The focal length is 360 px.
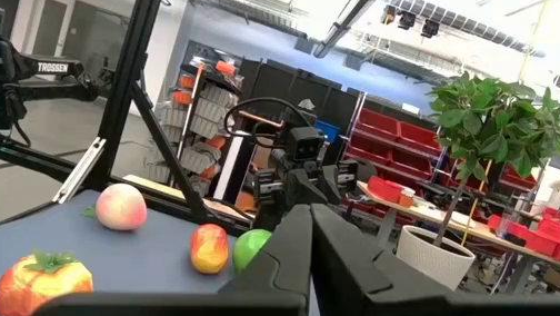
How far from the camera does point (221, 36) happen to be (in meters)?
5.144

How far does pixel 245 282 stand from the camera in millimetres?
61

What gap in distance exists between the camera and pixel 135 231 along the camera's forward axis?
0.582 meters

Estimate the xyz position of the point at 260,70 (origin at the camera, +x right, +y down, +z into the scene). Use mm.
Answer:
(-257, -1134, 4650)

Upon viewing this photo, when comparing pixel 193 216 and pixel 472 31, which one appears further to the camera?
pixel 472 31

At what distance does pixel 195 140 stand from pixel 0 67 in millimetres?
2022

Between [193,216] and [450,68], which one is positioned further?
[450,68]

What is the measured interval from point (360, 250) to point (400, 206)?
250.3 cm

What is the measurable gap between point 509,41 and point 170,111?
3650 millimetres

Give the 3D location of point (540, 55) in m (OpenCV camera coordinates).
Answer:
(2.836, -1.121, 3.919)

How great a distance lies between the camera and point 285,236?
3.19 inches

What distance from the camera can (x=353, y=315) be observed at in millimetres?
66

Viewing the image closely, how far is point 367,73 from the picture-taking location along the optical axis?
5.019 metres

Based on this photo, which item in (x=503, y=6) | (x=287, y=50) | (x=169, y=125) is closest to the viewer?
(x=169, y=125)

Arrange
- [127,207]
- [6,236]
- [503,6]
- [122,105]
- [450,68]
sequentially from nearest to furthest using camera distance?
1. [6,236]
2. [127,207]
3. [122,105]
4. [503,6]
5. [450,68]

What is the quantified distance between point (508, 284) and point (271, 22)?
4144 millimetres

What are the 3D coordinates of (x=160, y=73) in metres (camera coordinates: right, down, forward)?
(-1.685, -1.181, 4.994)

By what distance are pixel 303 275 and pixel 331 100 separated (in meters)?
4.152

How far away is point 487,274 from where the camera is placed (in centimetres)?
372.0

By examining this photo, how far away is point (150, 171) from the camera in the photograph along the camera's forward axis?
262.5cm

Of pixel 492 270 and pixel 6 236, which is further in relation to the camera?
pixel 492 270

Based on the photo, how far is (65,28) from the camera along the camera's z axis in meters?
4.610

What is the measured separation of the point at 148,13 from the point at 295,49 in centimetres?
467.3
